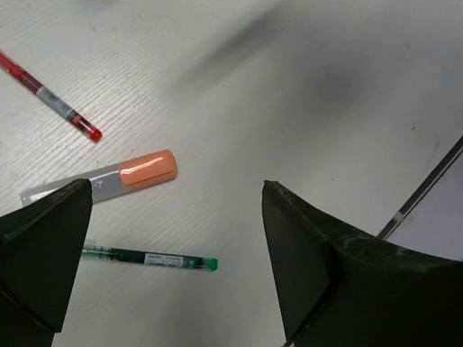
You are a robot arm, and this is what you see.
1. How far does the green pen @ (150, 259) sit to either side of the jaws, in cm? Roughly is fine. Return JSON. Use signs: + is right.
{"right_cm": -2}
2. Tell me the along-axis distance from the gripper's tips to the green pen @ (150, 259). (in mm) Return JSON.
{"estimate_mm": 24}
